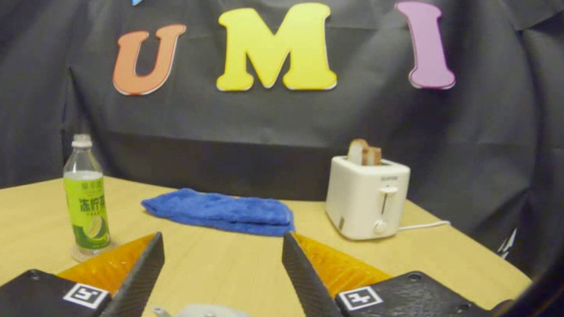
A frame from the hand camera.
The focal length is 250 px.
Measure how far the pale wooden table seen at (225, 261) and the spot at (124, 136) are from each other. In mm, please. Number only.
661
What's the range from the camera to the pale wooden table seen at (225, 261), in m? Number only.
0.367
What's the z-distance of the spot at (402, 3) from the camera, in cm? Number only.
54.0
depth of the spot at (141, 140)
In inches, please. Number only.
28.8
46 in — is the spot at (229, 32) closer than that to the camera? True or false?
True.
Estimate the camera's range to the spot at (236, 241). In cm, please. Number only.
45.0
